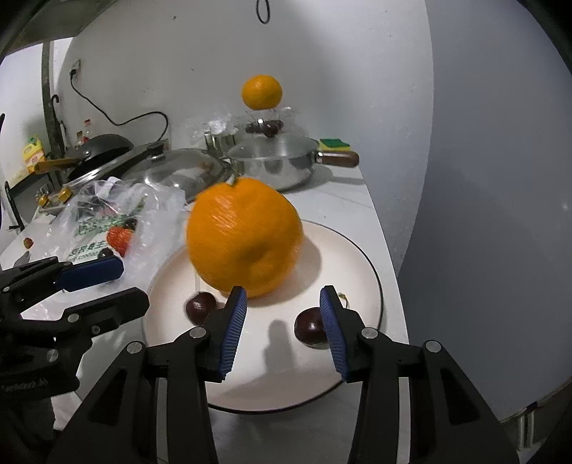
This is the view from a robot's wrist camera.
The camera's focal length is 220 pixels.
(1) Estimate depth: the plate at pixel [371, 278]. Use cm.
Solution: approximately 15.2 cm
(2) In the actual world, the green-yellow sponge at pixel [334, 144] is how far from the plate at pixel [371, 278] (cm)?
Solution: approximately 46.5 cm
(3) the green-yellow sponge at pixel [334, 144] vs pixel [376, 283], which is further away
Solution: the green-yellow sponge at pixel [334, 144]
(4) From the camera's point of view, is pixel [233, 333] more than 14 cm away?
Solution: no
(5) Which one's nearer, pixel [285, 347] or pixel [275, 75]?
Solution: pixel [285, 347]
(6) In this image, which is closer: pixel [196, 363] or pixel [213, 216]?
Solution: pixel [196, 363]
